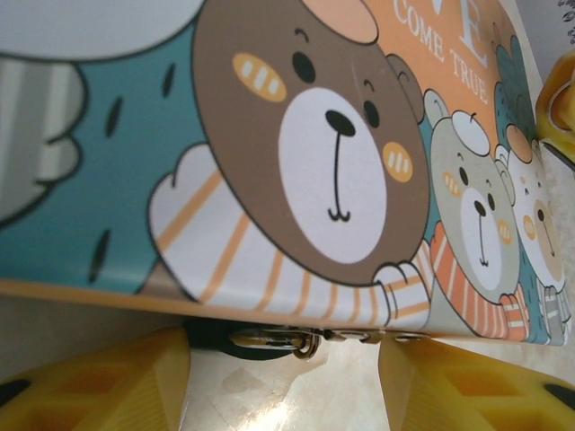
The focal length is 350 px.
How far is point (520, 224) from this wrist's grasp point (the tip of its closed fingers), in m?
0.074

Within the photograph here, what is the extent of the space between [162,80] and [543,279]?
0.368 feet

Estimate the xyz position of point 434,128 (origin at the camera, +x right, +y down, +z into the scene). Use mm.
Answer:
(34, -20, 78)

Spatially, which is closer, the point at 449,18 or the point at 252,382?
the point at 449,18

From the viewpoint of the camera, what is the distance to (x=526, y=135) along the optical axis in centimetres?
11.9

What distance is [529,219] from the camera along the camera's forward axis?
103 millimetres

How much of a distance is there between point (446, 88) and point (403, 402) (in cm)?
7.4

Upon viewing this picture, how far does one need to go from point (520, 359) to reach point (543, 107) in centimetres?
22.8

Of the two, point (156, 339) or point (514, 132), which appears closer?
point (156, 339)

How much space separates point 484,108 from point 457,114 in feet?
0.064

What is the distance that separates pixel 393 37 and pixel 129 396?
3.41 inches

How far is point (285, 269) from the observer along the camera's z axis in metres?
0.045

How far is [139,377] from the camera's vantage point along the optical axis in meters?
0.066

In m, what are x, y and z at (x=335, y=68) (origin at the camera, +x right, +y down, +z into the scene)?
(0.009, -0.026, 0.061)

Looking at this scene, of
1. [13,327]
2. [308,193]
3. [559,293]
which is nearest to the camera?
[308,193]

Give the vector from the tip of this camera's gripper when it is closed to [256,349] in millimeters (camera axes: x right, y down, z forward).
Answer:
(-9, 10, 24)

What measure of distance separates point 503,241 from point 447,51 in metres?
0.050

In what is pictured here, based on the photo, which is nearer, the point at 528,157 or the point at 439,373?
the point at 439,373

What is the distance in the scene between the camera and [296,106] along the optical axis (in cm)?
5.3

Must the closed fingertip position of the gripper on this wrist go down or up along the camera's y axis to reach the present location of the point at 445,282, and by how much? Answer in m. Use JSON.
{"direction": "up", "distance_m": 0.022}

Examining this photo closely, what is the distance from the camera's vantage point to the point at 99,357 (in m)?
0.074

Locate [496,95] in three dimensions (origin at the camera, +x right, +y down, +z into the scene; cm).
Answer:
(6.6, -3.8, 10.8)

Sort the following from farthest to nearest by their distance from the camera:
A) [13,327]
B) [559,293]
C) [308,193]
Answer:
[559,293] → [13,327] → [308,193]

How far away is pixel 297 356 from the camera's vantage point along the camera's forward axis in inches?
4.91

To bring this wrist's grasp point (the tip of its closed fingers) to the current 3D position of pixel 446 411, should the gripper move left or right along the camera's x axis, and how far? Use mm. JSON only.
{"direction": "right", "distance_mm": 27}

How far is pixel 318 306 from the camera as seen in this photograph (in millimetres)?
47

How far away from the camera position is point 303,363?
0.132m
